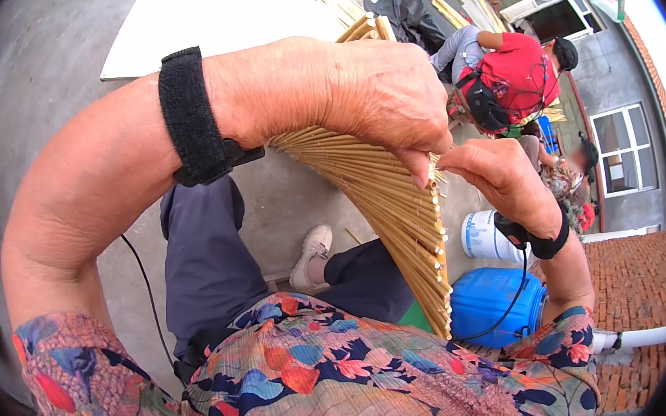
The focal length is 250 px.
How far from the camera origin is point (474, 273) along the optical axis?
1130 mm

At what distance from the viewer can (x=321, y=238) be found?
80.3 centimetres

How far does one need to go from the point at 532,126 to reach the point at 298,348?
6.655ft

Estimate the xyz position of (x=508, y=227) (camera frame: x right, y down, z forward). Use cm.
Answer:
(21.3, 2.6, 24.6)

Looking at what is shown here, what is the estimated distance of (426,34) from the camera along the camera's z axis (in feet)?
3.71

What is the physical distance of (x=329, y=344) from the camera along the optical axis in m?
0.23

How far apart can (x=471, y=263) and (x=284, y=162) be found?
1.22 m

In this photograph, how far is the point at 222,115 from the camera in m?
0.10

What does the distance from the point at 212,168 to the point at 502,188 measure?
0.705 ft

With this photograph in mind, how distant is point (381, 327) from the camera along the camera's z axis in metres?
0.28

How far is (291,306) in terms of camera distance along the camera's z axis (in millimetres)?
362

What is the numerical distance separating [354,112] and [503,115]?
1.15 meters

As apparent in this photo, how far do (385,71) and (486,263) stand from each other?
1.71 m

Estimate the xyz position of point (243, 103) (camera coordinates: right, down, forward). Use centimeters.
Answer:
(-4.0, -4.7, 10.0)

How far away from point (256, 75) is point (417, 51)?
0.353 feet

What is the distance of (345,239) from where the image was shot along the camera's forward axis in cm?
90.3

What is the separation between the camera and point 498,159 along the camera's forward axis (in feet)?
0.56

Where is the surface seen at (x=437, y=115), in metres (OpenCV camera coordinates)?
(0.063, -0.055, 0.133)
